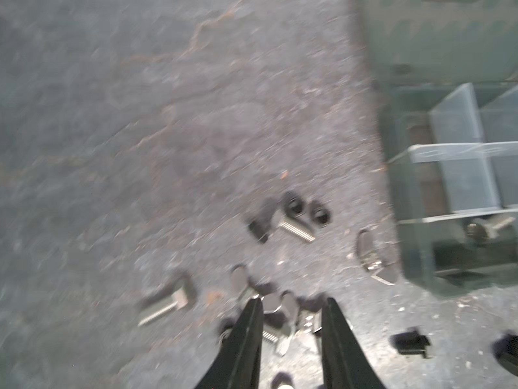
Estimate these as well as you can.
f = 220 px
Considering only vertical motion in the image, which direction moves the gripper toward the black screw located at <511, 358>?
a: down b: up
a
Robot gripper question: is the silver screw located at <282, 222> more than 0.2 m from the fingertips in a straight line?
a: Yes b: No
b
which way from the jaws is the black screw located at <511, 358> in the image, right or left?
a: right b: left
a
